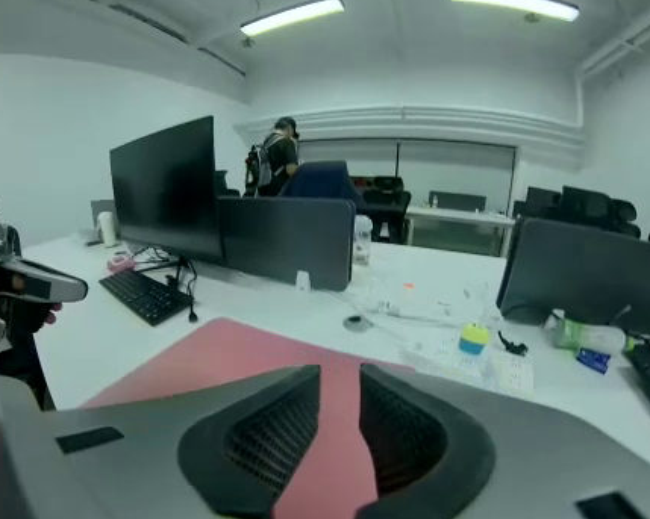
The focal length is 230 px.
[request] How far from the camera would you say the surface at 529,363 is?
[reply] It's about 27.7 cm away.
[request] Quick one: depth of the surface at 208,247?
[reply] The depth is 57.2 cm.
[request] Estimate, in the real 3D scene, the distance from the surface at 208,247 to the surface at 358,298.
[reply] Just about 41.5 cm.
